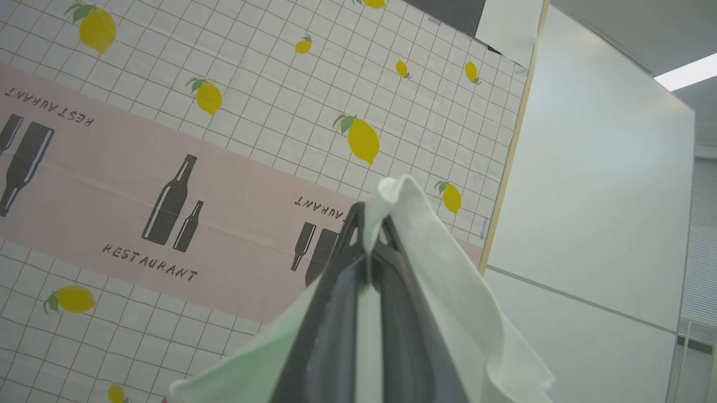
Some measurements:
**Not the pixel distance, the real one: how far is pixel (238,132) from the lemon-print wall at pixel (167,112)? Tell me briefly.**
Somewhere around 12.1 centimeters.

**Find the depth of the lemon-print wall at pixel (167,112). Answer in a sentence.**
The depth is 46.3 centimeters.

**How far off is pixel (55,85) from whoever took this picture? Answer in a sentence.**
It's roughly 42.3 centimeters from the lens.

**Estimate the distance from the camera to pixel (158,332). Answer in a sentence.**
The camera is 44.4 centimeters from pixel (158,332).

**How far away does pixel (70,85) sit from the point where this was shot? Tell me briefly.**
Around 44.5 centimeters.

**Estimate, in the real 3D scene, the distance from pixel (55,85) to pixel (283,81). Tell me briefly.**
Close to 37.5 centimeters.

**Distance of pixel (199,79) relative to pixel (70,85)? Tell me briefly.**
roughly 21.6 centimeters

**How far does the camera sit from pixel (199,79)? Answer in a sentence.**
I'd say 48.0 centimeters.

